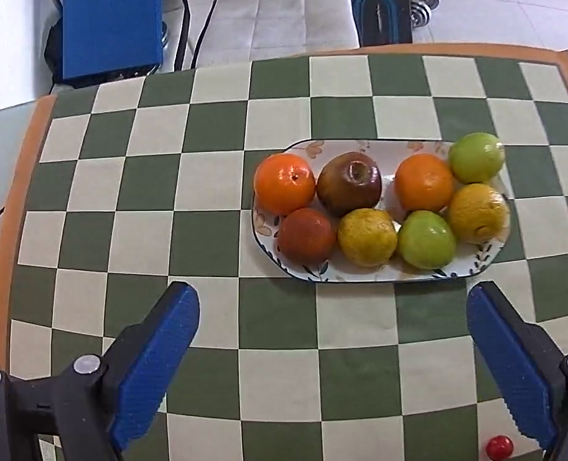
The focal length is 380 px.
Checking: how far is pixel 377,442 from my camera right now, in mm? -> 331
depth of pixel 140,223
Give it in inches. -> 17
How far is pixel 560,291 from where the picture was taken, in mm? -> 351
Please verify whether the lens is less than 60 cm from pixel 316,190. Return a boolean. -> True
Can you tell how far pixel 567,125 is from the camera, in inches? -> 16
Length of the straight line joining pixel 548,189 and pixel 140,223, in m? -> 0.50
